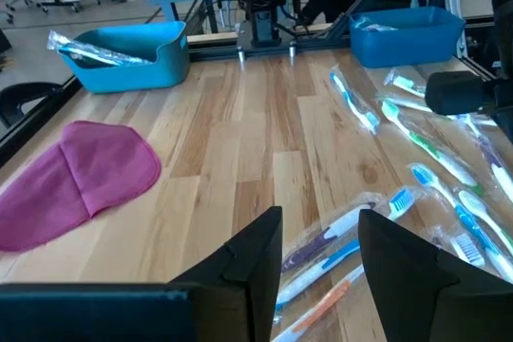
Please say distance from gripper finger tip until the magenta cloth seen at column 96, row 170.
36.9 cm
Q: lateral offset of the blue-and-white toothbrush seen at column 426, row 176 from the end effector's fingertips.
13.0 cm right
How much farther forward along the approach axis is the blue-and-white toothbrush seen at column 426, row 176 than the fingertips?
21.0 cm
